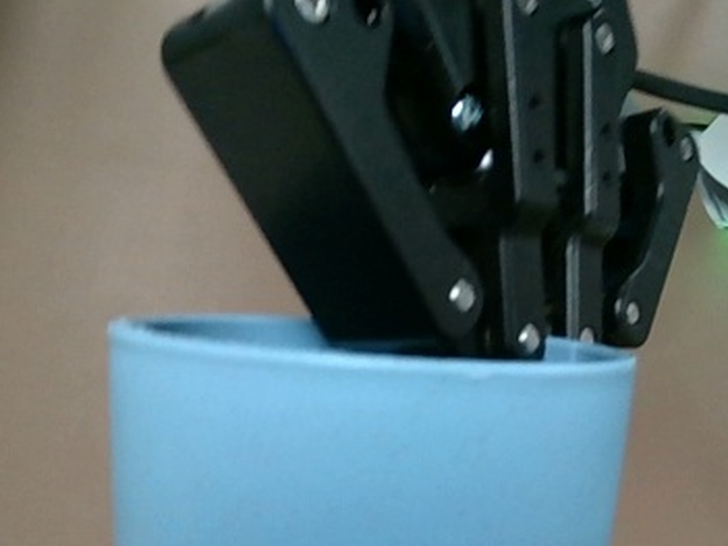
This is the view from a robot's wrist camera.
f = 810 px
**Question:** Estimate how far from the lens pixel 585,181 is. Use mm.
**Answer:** about 157 mm

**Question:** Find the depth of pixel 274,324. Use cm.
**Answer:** about 14.7 cm

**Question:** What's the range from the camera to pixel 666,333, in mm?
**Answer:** about 775 mm

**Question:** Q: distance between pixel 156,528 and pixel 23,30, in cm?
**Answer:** about 98.5 cm

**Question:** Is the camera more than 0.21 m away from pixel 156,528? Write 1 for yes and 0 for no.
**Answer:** 0

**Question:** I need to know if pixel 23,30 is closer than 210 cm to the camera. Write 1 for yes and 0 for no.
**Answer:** 1

